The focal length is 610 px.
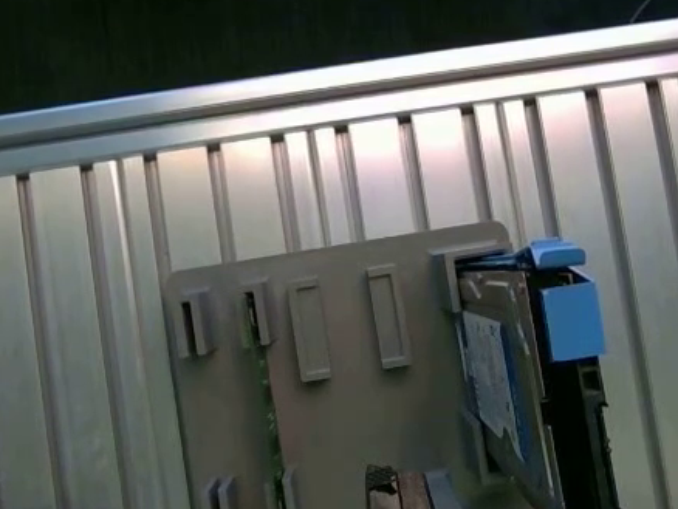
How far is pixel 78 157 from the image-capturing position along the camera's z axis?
0.38m

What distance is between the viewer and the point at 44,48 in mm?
1233

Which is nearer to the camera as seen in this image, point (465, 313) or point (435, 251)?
point (465, 313)

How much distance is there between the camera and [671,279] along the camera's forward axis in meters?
0.37

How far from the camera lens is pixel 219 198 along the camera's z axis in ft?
1.24

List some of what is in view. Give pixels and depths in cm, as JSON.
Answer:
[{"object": "grey rack", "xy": [327, 427], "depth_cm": 36.2}, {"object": "disk", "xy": [503, 381], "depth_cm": 26.9}]

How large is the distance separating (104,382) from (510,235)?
26.1 cm

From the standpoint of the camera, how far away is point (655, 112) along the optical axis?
0.38 metres

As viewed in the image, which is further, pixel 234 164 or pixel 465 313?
pixel 234 164

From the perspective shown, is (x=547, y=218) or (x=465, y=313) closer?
(x=465, y=313)

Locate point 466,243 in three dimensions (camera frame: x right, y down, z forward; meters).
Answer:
(0.077, -0.007, 0.366)

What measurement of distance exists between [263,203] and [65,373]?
0.16 m

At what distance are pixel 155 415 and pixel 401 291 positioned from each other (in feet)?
0.54

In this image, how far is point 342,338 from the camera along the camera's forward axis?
1.189ft

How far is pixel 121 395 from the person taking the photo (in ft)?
1.22

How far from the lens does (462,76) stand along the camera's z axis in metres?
0.38

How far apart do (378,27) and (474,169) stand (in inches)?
37.07

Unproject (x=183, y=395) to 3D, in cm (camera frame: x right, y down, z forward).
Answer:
(-9.2, 8.3, 36.7)
